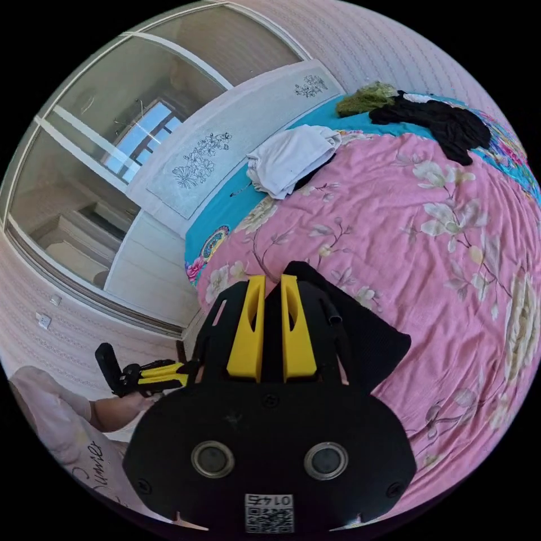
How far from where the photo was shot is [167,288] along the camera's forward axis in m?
1.166

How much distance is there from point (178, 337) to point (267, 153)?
5.775 feet

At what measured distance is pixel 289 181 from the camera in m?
0.375

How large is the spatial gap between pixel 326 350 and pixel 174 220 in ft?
3.376

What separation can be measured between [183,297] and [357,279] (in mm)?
1437

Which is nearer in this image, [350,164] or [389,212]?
[389,212]

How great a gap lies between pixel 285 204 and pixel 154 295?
51.72 inches

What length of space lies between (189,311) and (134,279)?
600 mm

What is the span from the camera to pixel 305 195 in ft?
1.263

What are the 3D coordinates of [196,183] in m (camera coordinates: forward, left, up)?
(0.767, 0.439, 0.532)

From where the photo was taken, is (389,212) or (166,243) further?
(166,243)

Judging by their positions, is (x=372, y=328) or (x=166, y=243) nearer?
(x=372, y=328)

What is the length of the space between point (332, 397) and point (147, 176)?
1106mm

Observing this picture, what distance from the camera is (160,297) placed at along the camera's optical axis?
117.3 cm

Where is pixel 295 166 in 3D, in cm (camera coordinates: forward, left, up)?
(35.8, -6.1, 28.9)

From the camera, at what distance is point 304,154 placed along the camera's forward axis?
341mm

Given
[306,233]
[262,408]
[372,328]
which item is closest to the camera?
[262,408]

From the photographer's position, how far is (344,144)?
0.388m

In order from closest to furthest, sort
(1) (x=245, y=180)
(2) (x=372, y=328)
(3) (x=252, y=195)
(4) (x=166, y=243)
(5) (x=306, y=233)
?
1. (2) (x=372, y=328)
2. (5) (x=306, y=233)
3. (3) (x=252, y=195)
4. (1) (x=245, y=180)
5. (4) (x=166, y=243)

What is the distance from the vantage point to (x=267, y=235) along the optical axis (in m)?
0.396

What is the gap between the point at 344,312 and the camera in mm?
192

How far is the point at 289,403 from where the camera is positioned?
0.140 ft

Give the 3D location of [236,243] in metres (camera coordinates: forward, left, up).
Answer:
(0.457, 0.105, 0.095)
